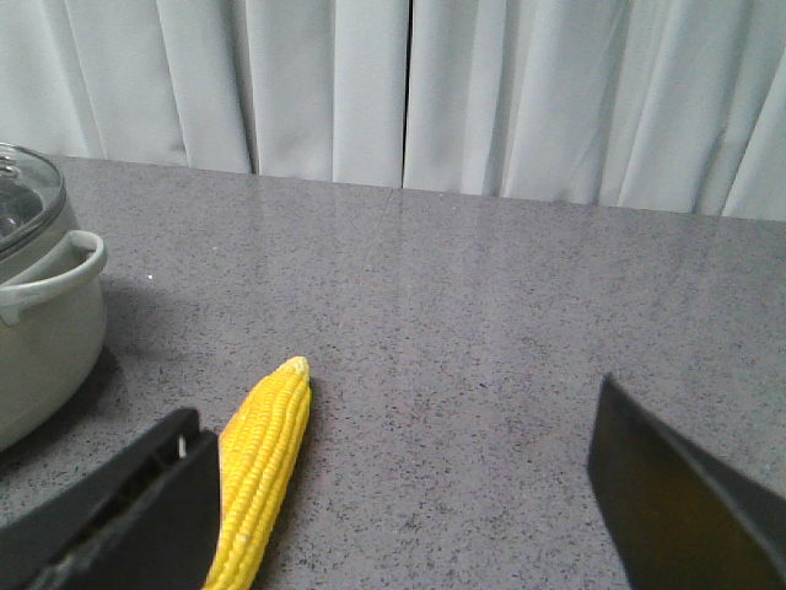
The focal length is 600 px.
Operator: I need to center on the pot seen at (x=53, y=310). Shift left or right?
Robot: Left, judging by the image.
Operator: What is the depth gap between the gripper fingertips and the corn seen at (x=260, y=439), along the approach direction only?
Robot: Close to 19.5 centimetres.
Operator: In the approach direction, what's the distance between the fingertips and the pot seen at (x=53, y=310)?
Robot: About 24.4 centimetres.
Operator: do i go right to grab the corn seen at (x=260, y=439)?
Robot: No
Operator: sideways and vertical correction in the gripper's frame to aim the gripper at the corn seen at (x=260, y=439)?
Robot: Move 7.8 centimetres left and 13.6 centimetres down.
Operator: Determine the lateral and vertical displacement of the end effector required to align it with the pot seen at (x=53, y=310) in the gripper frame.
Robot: You'd move 21.0 centimetres left and 7.7 centimetres down.
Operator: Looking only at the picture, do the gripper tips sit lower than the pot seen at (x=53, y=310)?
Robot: Yes.
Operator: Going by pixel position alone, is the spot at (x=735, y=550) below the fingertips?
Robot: Yes.
